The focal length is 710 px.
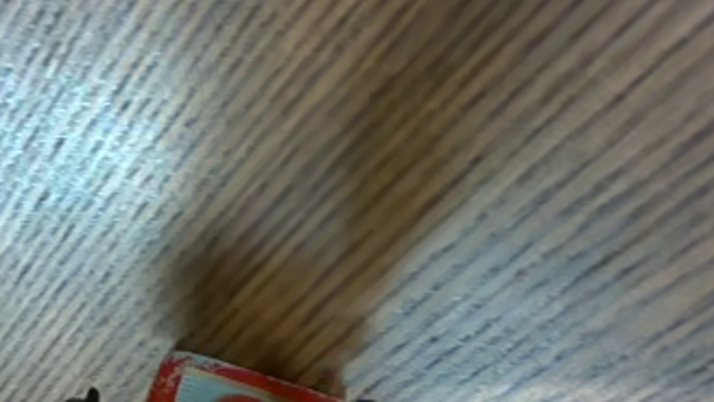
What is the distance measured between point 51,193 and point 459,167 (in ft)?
0.182

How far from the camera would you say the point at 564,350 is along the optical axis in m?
0.105

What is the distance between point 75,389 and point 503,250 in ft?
0.238

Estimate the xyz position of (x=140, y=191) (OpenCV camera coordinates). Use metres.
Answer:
(-0.030, -0.001, 0.094)

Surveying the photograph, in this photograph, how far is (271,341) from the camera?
10.6 centimetres

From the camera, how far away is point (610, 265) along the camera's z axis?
98 mm

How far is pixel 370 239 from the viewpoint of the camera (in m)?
0.097

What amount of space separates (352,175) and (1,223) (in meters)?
0.053

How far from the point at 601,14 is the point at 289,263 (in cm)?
4.9

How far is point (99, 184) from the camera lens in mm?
94

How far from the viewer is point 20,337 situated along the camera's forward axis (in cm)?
10.9

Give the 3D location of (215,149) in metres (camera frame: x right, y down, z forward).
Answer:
(-0.019, -0.007, 0.091)

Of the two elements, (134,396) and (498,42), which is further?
(134,396)

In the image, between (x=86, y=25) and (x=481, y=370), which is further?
(x=481, y=370)

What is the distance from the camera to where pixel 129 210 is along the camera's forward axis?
9.6cm

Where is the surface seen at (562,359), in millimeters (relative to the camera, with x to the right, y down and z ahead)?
(28, 22, 106)

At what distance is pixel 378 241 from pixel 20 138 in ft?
0.166

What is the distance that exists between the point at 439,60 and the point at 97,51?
0.042 m

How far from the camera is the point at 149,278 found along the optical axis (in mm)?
101

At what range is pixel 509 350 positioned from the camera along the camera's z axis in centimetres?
10.5
